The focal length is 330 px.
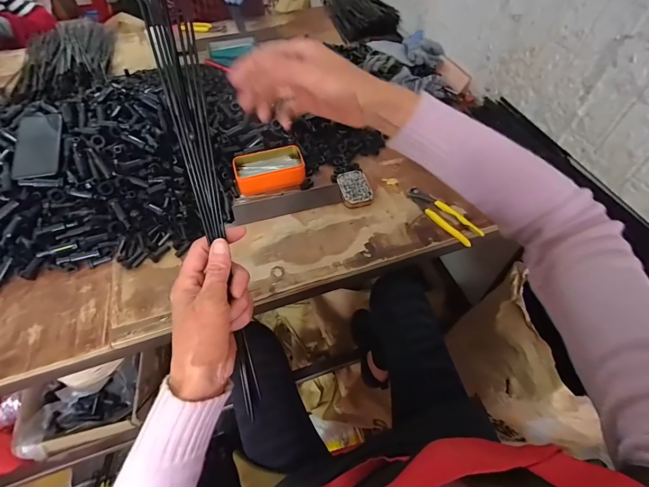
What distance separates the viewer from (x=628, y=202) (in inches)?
23.12

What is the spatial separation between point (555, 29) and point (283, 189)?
587 millimetres

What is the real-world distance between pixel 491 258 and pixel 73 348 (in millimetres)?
994

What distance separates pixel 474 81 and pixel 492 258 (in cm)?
48.4

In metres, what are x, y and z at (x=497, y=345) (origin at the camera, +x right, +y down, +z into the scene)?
(0.375, 0.220, 0.716)

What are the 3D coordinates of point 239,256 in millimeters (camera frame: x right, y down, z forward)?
(-152, 23, 594)

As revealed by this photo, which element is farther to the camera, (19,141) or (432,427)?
(19,141)

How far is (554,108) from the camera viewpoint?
662 mm

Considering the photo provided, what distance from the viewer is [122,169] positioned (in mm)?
624

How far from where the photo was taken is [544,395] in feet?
1.89

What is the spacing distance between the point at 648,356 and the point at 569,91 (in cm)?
57.4

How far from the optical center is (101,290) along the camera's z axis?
562mm

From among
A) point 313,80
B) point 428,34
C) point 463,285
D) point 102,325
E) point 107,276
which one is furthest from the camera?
point 463,285

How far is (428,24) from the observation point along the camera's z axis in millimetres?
940

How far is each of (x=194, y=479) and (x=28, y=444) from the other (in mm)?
903

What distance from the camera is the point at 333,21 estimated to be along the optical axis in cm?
115.3

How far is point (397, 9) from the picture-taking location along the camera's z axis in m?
1.04

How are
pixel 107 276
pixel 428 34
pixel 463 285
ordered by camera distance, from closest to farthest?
pixel 107 276 < pixel 428 34 < pixel 463 285

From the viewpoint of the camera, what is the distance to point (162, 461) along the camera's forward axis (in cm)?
26.0

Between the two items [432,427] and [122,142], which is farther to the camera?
[122,142]

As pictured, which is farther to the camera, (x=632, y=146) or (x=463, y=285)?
(x=463, y=285)

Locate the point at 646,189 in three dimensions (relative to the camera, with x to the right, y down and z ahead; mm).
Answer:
(534, -89, 550)

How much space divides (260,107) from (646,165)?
24.43 inches
